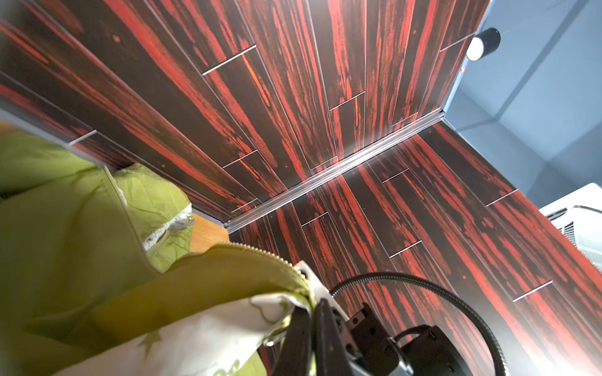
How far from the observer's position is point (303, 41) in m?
0.414

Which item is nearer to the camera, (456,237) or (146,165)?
(146,165)

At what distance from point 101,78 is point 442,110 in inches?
38.94

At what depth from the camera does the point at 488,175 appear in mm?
709

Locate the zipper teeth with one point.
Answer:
(261, 252)

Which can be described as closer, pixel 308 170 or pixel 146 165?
pixel 146 165

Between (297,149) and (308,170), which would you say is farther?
(308,170)

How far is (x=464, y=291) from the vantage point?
1.973 ft

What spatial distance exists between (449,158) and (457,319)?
19.15 inches

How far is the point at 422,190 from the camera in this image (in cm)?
74.2

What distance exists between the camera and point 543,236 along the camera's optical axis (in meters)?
0.610

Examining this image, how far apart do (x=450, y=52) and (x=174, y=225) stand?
843 mm

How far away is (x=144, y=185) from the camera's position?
42.3cm

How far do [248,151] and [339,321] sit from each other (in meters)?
0.490

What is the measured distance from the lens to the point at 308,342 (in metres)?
0.070

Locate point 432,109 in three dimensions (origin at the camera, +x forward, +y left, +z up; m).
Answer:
(0.815, -0.469, 0.297)

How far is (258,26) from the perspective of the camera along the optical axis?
0.362m

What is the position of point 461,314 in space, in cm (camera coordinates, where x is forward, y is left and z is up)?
(58.4, -41.5, -31.7)
